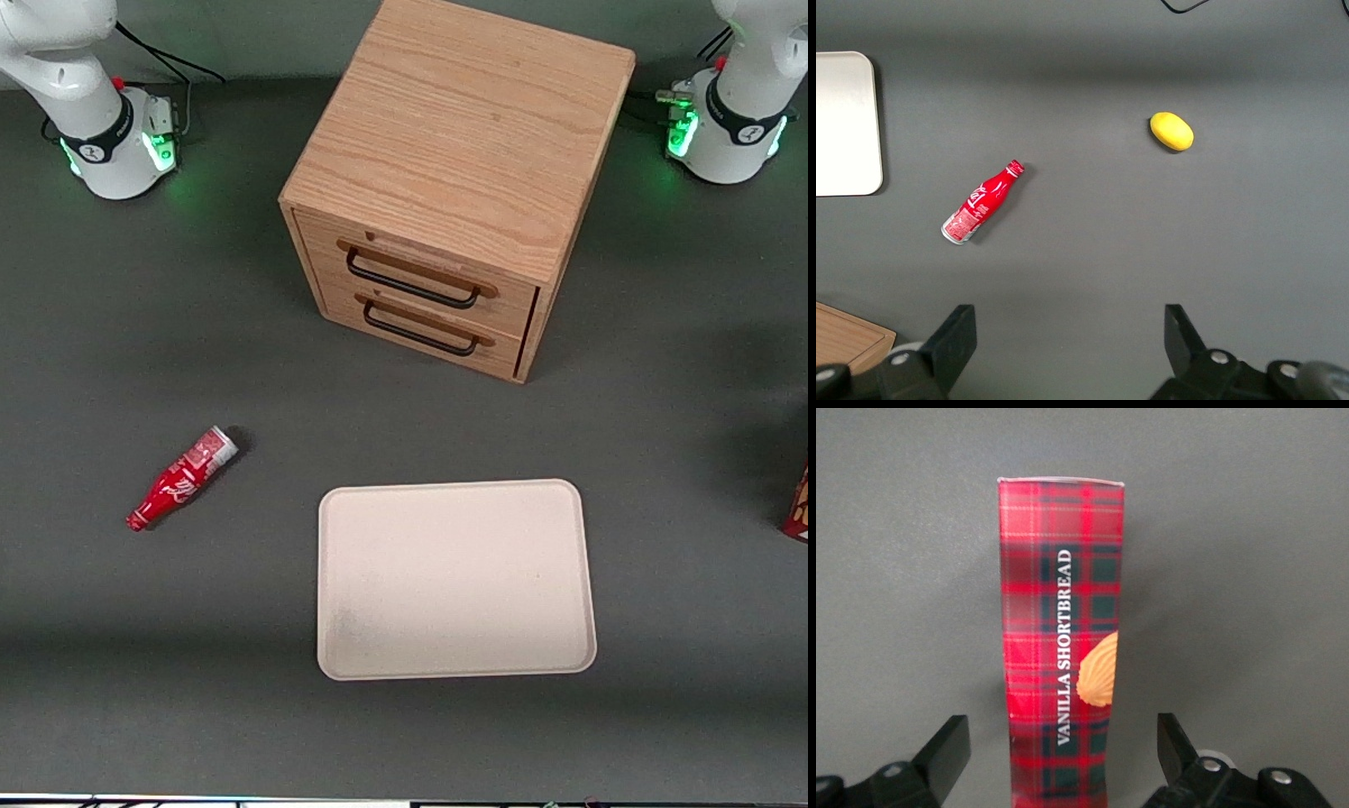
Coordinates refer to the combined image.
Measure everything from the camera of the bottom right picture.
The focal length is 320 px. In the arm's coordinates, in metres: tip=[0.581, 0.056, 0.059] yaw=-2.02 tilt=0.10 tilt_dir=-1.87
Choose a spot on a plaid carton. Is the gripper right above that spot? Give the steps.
Plaid carton: at (1062, 658)
Where the gripper would land: (1061, 715)
Gap right in the picture ≈ 0.000 m
Gap up in the picture ≈ 0.044 m
Picture right, in the arm's axes = (cos(yaw), sin(yaw)) = (cos(-2.02), sin(-2.02)) = (-0.434, -0.901)
Picture up, in the arm's axes = (-sin(yaw), cos(yaw)) = (0.901, -0.434)
Move = gap right × picture right + gap up × picture up = 0.000 × (-0.434, -0.901) + 0.044 × (0.901, -0.434) = (0.040, -0.019) m
New position = tip + move = (0.581, 0.056) + (0.040, -0.019) = (0.621, 0.037) m
Length of the move = √(0.040² + (-0.019)²) = 0.044 m
Lined up (within 0.02 m)? 0.044 ≥ 0.02, so no
